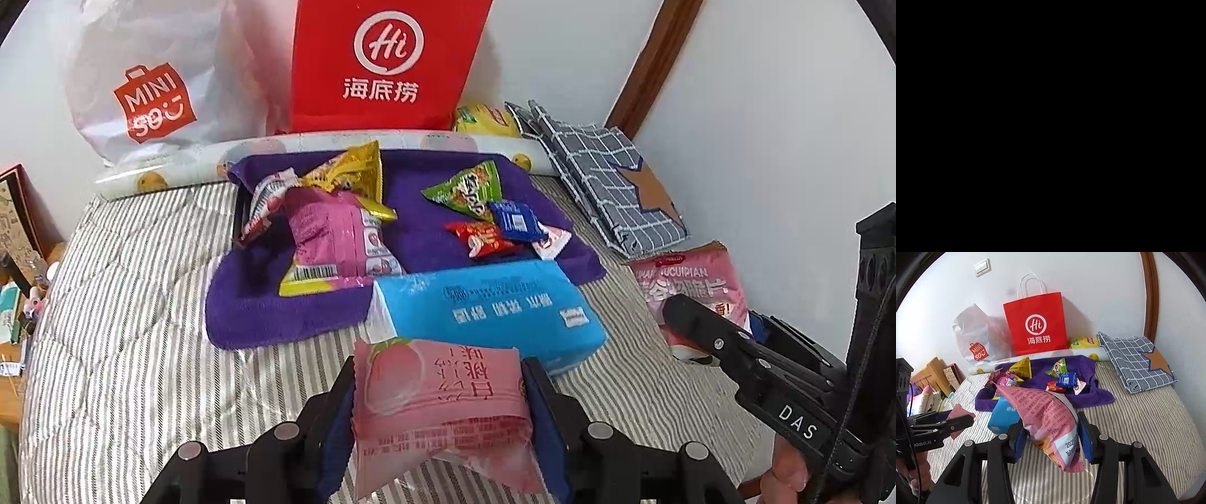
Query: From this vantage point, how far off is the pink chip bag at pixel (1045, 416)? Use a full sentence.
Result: In camera coordinates, the pink chip bag at pixel (1045, 416) has a depth of 8.5cm.
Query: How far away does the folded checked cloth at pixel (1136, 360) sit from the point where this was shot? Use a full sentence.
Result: Measured from the camera, the folded checked cloth at pixel (1136, 360) is 35.6cm away.
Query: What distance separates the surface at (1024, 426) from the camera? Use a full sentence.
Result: The range from the camera to the surface at (1024, 426) is 8.8cm.
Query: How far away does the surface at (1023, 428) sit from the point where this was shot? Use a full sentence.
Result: Seen from the camera, the surface at (1023, 428) lies at a depth of 8.8cm.
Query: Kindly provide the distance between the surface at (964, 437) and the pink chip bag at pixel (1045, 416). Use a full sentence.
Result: The distance of the surface at (964, 437) from the pink chip bag at pixel (1045, 416) is about 30.8cm.
